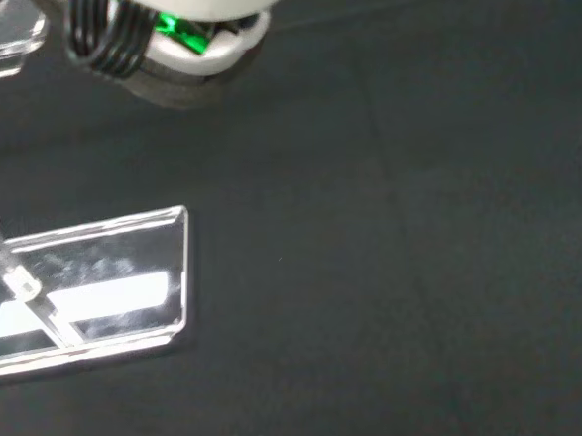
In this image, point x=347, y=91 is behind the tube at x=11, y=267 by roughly 10.6 centimeters.
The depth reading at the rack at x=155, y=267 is 39.0 centimeters.
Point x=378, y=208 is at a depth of 39.1 centimeters.
